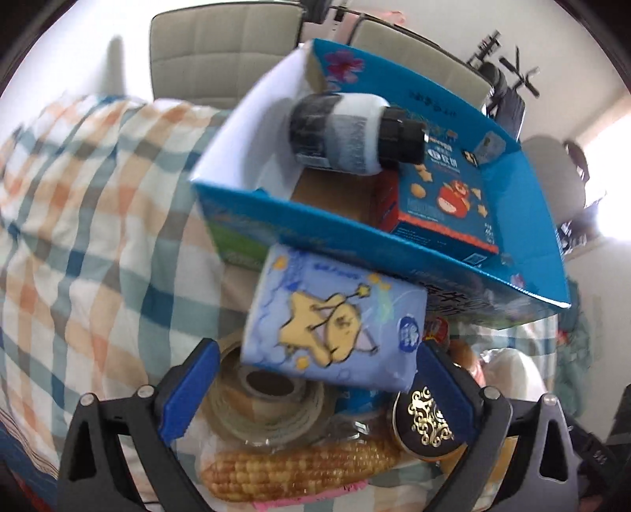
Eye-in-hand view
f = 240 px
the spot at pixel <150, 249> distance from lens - 16.6 centimetres
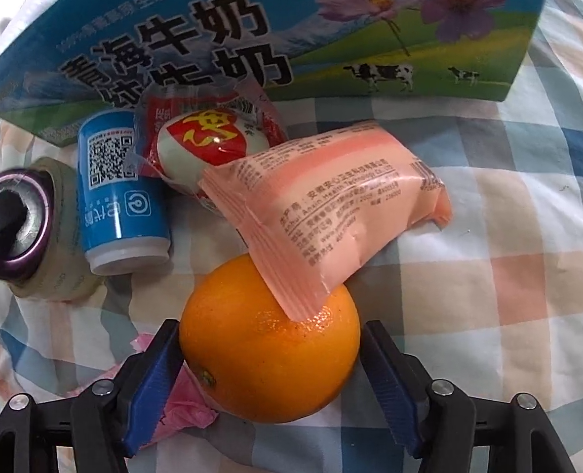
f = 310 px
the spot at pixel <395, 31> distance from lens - 9.5 centimetres
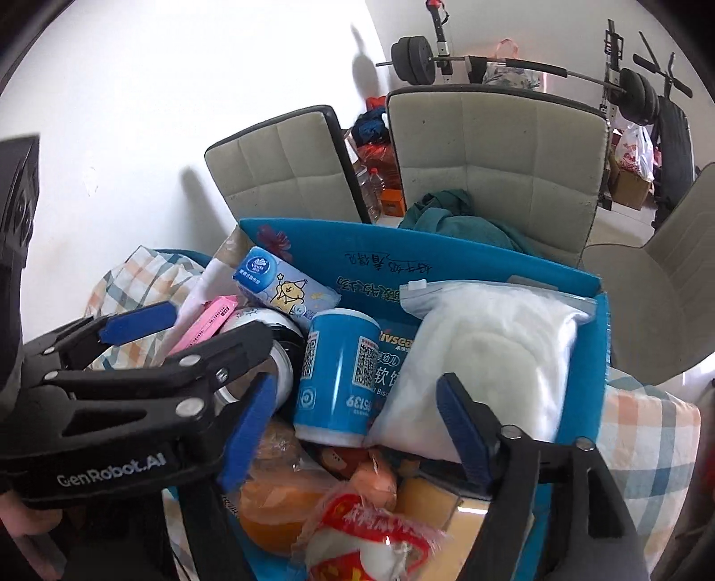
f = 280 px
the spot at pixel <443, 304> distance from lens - 13.7 centimetres
